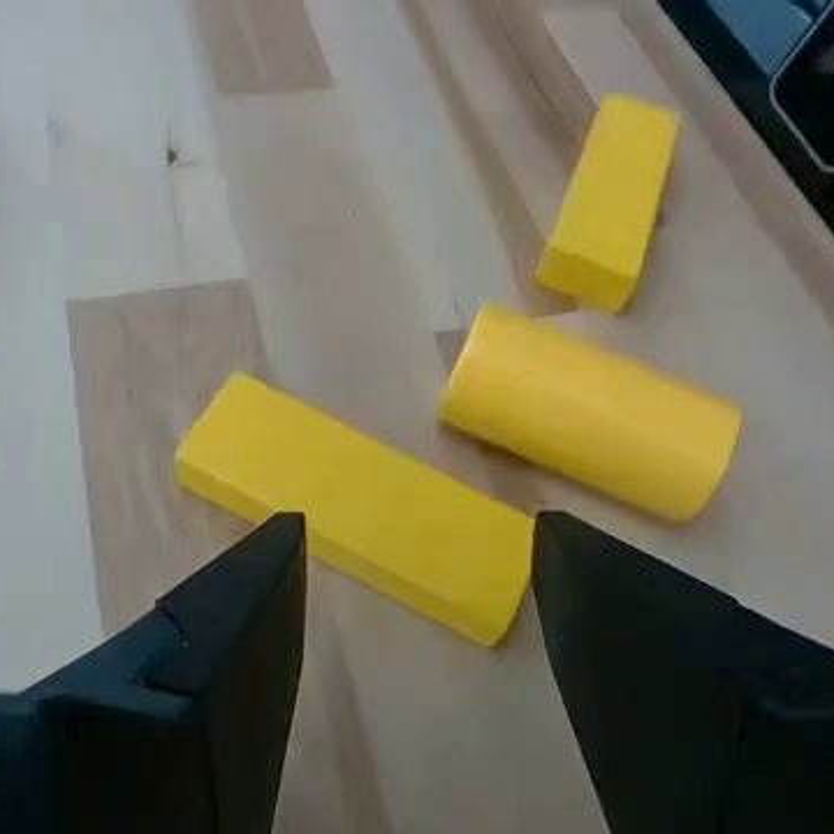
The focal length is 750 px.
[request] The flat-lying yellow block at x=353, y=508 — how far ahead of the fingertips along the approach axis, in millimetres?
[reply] 40 millimetres
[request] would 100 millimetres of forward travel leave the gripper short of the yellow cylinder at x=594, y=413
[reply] no
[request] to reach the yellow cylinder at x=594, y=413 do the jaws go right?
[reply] yes
